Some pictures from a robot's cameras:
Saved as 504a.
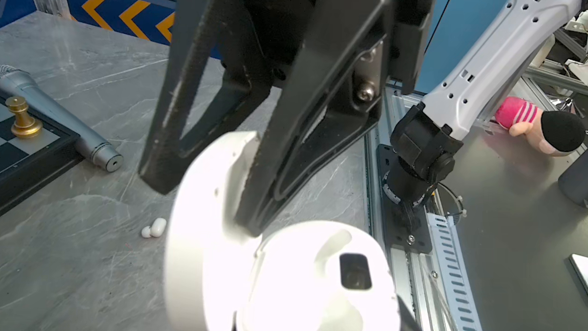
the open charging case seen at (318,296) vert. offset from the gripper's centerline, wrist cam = Up by 26 millimetres.
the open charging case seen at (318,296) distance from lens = 70 millimetres.
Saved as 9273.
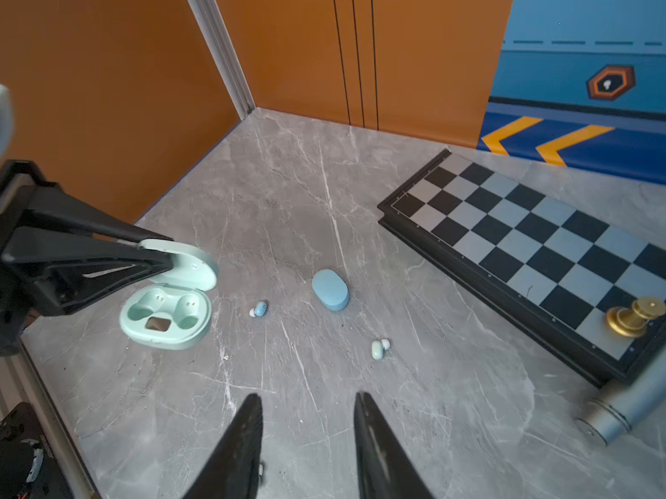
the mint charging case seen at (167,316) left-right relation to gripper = Left.
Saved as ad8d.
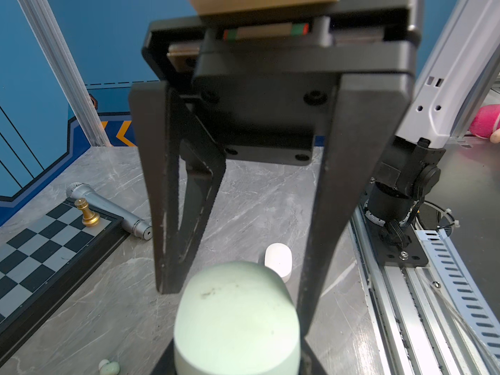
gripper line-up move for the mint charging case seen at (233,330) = Left by 1 millimetre; up by 24 millimetres.
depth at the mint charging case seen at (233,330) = 72 millimetres.
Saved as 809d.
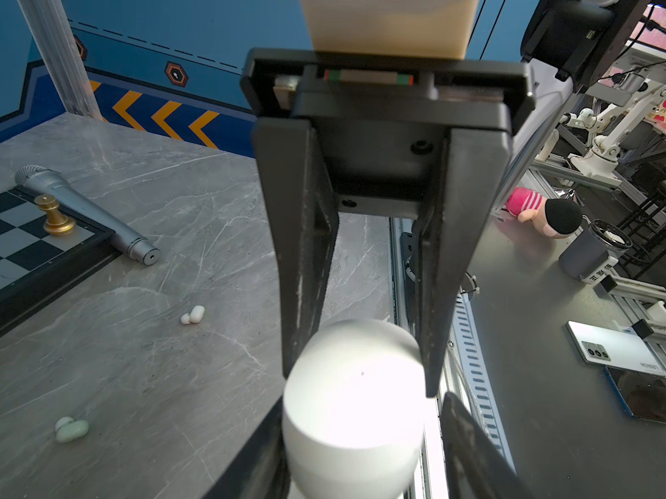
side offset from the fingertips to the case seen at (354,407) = Left by 3 millimetres.
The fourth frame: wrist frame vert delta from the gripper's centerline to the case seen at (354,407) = Up by 22 millimetres.
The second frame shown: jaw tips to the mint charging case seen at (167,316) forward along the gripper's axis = 89 millimetres.
